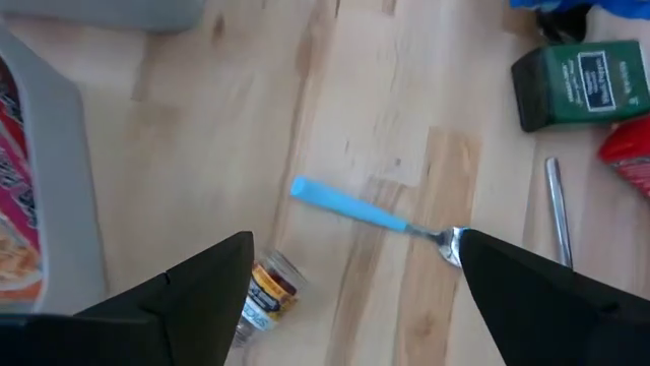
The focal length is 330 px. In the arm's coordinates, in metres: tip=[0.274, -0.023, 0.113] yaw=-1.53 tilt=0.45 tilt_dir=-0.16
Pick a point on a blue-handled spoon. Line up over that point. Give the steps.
Blue-handled spoon: pixel (354, 211)
Going straight down, the gripper lands at: (325, 229)
Offset right in the image ≈ 0.021 m
Offset up in the image ≈ 0.013 m
Image right, in the arm's axes = (cos(yaw), sin(yaw)) = (cos(-1.53), sin(-1.53)) = (0.041, -0.999)
Image up, in the arm's axes = (-sin(yaw), cos(yaw)) = (0.999, 0.041)
Move = offset right × image right + offset up × image up = 0.021 × (0.041, -0.999) + 0.013 × (0.999, 0.041) = (0.014, -0.020) m
Goal = tip + move = (0.274, -0.023) + (0.014, -0.020) = (0.288, -0.043) m
Distance to move = √(0.014² + (-0.020)²) = 0.024 m
Lined up already (within 0.02 m)? 0.024 ≥ 0.02, so no
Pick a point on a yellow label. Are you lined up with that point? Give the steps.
Yellow label: pixel (266, 295)
Going straight down, the gripper lands at: (325, 229)
Offset right in the image ≈ -0.038 m
Offset up in the image ≈ -0.037 m
Image right, in the arm's axes = (cos(yaw), sin(yaw)) = (cos(-1.53), sin(-1.53)) = (0.041, -0.999)
Image up, in the arm's axes = (-sin(yaw), cos(yaw)) = (0.999, 0.041)
Move = offset right × image right + offset up × image up = -0.038 × (0.041, -0.999) + (-0.037) × (0.999, 0.041) = (-0.039, 0.036) m
Goal = tip + move = (0.274, -0.023) + (-0.039, 0.036) = (0.235, 0.013) m
Distance to move = √((-0.039)² + 0.036²) = 0.053 m
Lined up (within 0.02 m)? 0.053 ≥ 0.02, so no
